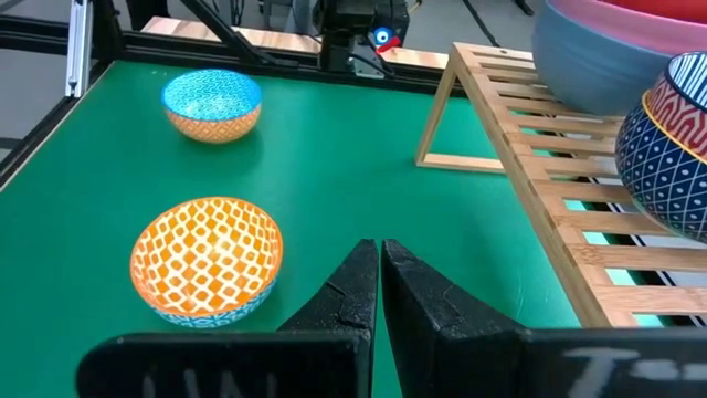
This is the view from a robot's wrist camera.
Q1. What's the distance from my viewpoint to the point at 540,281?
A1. 0.392 m

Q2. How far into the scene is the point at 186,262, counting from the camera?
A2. 0.322 m

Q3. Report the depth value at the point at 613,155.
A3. 0.281 m

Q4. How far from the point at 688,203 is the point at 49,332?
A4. 0.445 m

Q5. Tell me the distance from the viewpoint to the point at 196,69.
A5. 0.597 m

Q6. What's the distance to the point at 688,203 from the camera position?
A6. 0.188 m

